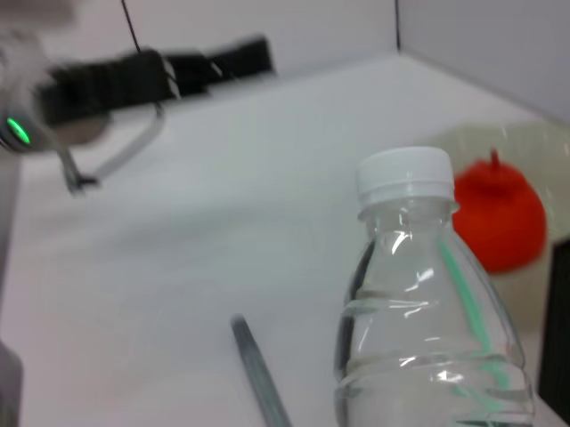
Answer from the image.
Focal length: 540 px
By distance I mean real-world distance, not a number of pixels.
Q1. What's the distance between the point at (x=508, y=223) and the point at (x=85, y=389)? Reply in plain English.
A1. The vector from the point at (x=508, y=223) to the point at (x=85, y=389) has a length of 32.5 centimetres.

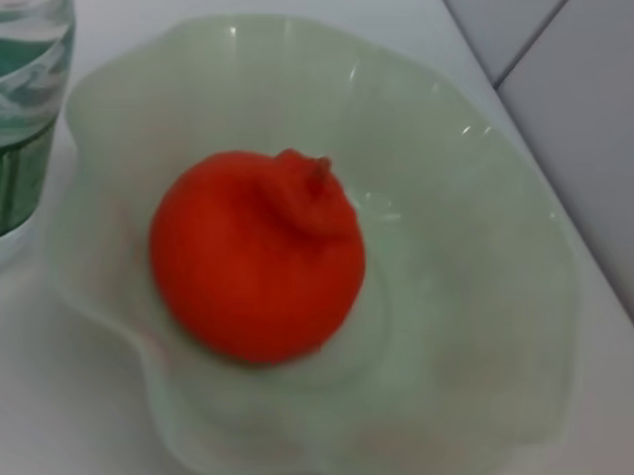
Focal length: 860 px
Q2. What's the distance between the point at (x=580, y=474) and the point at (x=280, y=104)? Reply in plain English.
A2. The vector from the point at (x=580, y=474) to the point at (x=280, y=104) has a length of 21.4 centimetres.

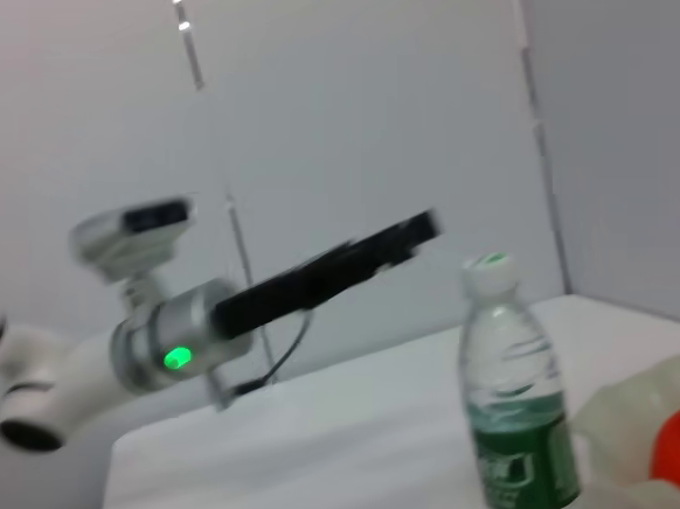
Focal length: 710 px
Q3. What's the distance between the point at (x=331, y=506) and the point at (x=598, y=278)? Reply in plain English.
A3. The vector from the point at (x=331, y=506) to the point at (x=598, y=278) has a length of 50.0 centimetres.

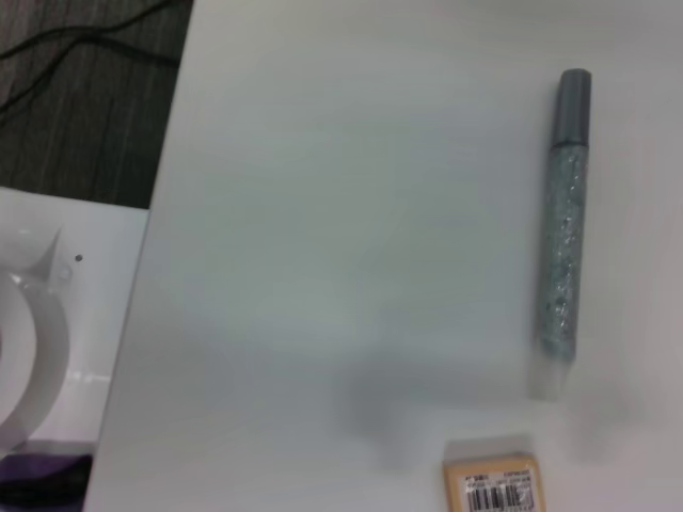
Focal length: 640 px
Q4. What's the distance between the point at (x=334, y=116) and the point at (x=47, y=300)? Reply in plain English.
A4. The vector from the point at (x=334, y=116) to the point at (x=47, y=300) has a length of 58.2 centimetres.

